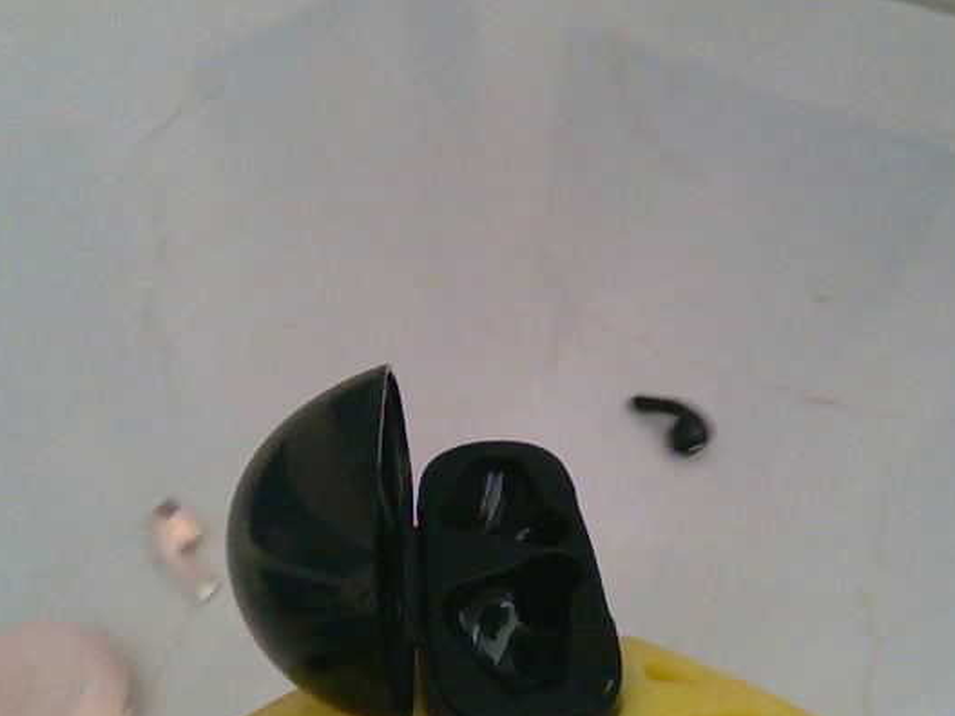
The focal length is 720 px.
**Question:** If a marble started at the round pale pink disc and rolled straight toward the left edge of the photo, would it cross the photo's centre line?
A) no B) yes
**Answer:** A

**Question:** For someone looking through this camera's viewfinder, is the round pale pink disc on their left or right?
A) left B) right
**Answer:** A

